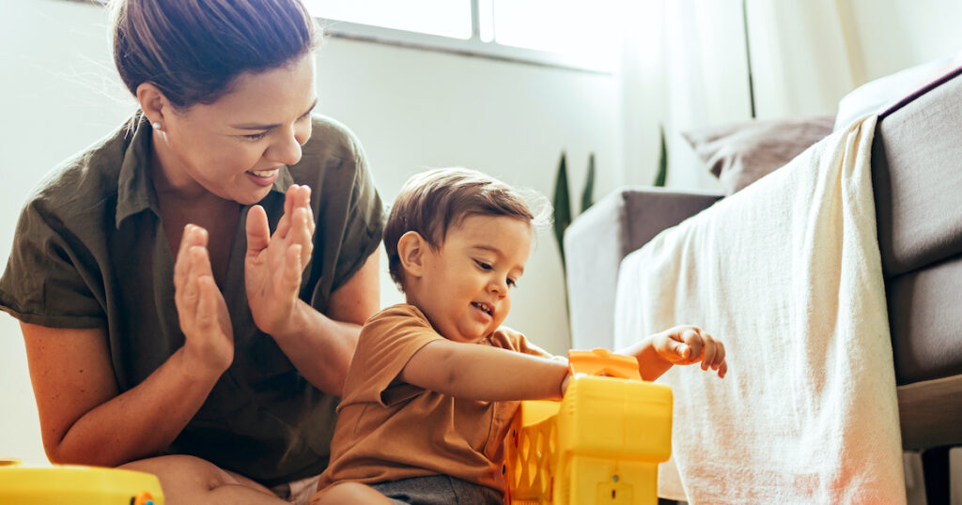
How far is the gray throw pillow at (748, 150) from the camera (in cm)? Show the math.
Edges: (684, 139), (834, 119)
Actual span ≈ 31.8 cm
Apparent span = √((834 − 684)² + (139 − 119)²) = 151 px
Focal length ≈ 760 px
Distance = focal length × actual span ÷ apparent span = 760 × 31.8 ÷ 151 = 160.1 cm
